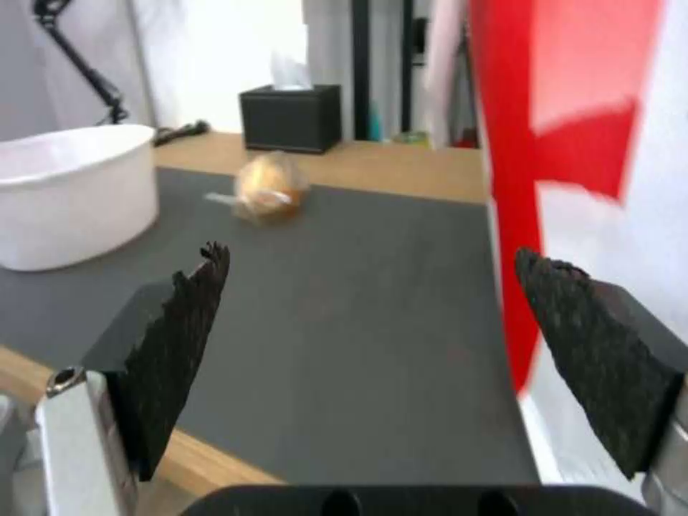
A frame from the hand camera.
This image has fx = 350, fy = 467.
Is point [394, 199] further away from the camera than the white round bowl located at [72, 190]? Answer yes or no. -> Yes
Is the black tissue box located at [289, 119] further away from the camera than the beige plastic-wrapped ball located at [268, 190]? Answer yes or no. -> Yes
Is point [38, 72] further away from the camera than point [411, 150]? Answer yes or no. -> Yes
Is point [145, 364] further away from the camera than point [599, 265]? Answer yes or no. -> No
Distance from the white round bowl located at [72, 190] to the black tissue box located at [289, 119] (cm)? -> Roughly 43.9 centimetres.
